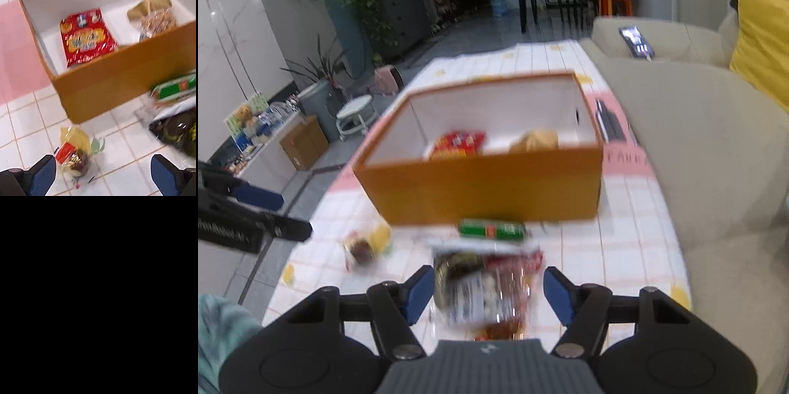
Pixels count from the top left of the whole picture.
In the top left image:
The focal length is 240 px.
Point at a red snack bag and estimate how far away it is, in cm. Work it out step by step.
Location: (87, 39)
Endpoints: (62, 44), (108, 28)
Span in pixels = sqrt((108 - 62)^2 + (44 - 28)^2) = 49 px
Actual span ≈ 7.9 cm
Depth = focal length * actual span / span in pixels = 240 * 7.9 / 49 = 38.7 cm
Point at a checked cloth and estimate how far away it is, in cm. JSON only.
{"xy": [24, 132], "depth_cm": 33.8}
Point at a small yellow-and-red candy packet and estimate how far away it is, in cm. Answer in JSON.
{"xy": [74, 155], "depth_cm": 27.4}
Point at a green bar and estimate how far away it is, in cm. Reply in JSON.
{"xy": [179, 87], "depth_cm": 32.8}
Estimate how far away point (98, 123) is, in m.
0.335
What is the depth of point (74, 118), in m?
0.318
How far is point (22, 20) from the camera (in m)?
0.463
